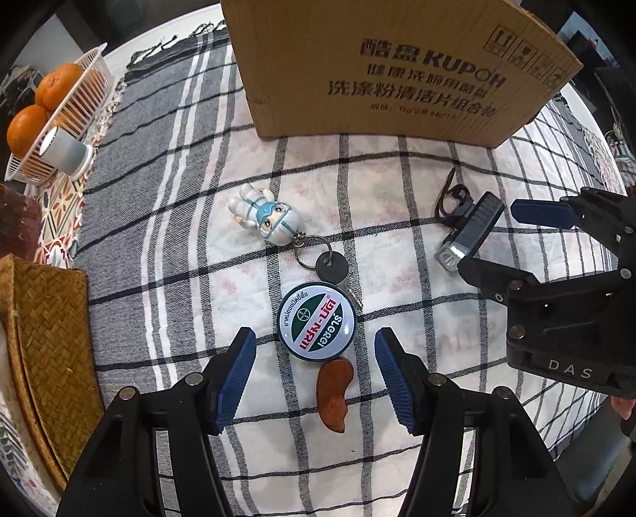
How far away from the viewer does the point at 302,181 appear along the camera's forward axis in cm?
17.2

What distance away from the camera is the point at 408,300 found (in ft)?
0.53

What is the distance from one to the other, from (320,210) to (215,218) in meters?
0.08

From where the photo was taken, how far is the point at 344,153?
0.575 feet

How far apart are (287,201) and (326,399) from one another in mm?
138

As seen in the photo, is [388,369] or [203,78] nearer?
[388,369]

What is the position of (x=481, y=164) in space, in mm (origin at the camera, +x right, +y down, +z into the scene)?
(159, -101, 178)

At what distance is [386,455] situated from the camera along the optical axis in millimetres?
147

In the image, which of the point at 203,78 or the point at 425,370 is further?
the point at 203,78

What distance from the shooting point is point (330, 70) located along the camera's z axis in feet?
0.35

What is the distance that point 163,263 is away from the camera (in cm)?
16.3

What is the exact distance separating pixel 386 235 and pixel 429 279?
0.04 m

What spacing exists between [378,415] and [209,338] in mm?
135

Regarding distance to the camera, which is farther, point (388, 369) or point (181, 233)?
point (181, 233)

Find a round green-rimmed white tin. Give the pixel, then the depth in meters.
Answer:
(316,318), 0.142 meters

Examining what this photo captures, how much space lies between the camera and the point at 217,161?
173mm

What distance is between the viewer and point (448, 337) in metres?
0.16

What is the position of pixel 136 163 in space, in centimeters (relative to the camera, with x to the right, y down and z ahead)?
(-17.4, -10.5, 17.4)
